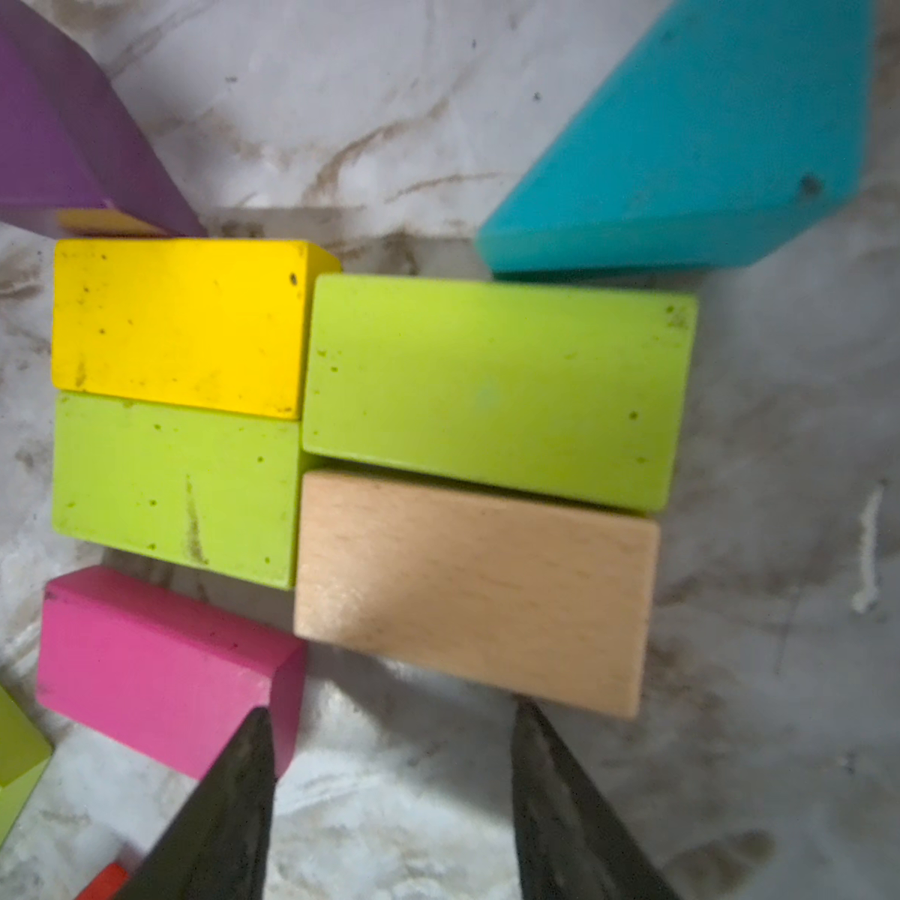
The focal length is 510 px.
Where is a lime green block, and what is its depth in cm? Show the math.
Position in the image: (506, 385)
Edges: (309, 364), (683, 405)
Apparent size = sqrt((683 - 309)**2 + (405 - 364)**2) = 376 px
True size ~ 5.9 cm
Depth = focal length * true size / apparent size = 510 * 5.9 / 376 = 8.0 cm
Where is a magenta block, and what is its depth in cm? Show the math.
Position in the image: (157, 667)
Edges: (42, 633), (298, 726)
Apparent size = sqrt((298 - 42)**2 + (726 - 633)**2) = 272 px
True size ~ 6.1 cm
Depth = focal length * true size / apparent size = 510 * 6.1 / 272 = 11.4 cm
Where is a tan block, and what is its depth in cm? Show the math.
Position in the image: (491, 589)
Edges: (298, 563), (647, 619)
Apparent size = sqrt((647 - 298)**2 + (619 - 563)**2) = 353 px
True size ~ 5.8 cm
Depth = focal length * true size / apparent size = 510 * 5.8 / 353 = 8.4 cm
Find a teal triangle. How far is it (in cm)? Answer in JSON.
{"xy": [706, 154], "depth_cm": 5.7}
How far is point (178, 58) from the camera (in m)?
0.11
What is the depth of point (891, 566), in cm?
7.7
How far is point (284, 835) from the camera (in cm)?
11.5
